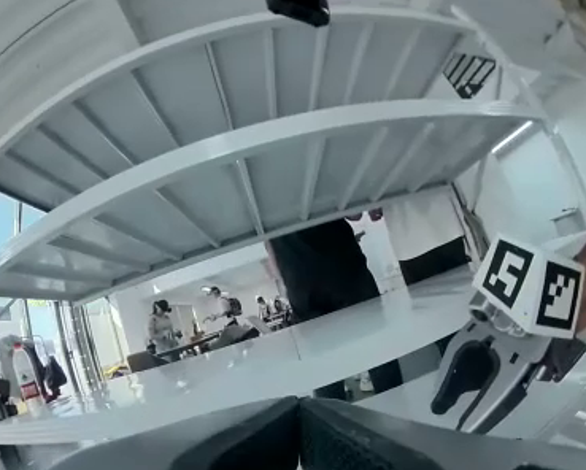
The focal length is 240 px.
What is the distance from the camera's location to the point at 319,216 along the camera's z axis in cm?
98.5

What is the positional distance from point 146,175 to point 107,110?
485 millimetres

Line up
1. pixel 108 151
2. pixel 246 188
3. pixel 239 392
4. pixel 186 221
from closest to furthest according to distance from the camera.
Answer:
1. pixel 239 392
2. pixel 246 188
3. pixel 186 221
4. pixel 108 151

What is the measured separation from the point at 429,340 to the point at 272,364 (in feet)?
0.87

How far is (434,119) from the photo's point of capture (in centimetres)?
47.4

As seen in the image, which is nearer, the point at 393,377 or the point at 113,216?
the point at 113,216

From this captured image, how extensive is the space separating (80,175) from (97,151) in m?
0.15

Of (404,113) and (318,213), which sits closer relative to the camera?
(404,113)

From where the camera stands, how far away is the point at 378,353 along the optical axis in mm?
326

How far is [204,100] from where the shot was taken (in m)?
0.77

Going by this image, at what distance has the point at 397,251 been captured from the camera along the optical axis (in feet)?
3.61

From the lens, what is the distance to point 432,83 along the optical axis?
0.95 meters

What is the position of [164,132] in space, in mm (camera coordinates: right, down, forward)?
(-466, -394, 826)

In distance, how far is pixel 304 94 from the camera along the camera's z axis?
2.992 ft

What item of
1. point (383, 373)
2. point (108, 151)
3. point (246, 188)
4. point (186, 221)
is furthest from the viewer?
point (383, 373)

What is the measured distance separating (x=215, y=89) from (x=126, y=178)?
506 mm

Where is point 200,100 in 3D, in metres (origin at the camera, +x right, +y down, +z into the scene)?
(-0.303, -0.463, 0.764)

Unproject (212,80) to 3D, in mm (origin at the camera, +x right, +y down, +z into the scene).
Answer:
(-247, -495, 702)

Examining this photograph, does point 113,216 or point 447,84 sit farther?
point 447,84

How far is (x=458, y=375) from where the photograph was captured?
204 mm

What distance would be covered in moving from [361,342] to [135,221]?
1.939ft

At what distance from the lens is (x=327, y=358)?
321 millimetres

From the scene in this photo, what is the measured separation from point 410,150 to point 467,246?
71.9 centimetres
